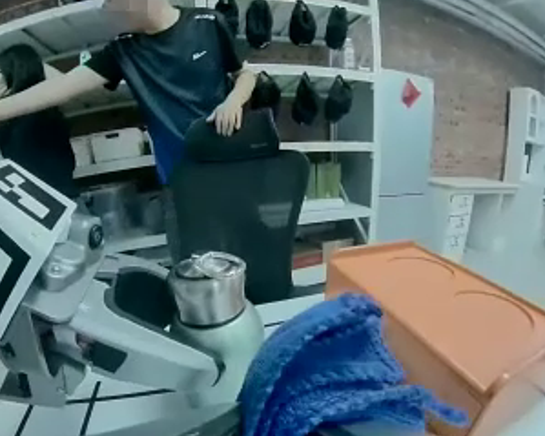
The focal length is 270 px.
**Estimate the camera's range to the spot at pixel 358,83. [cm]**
174.9

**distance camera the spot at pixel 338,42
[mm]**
1495

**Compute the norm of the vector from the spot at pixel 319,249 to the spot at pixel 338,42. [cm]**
133.6

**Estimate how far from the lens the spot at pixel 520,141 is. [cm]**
280.4

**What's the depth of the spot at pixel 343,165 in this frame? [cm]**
208.8

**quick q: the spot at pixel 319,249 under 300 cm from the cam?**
yes

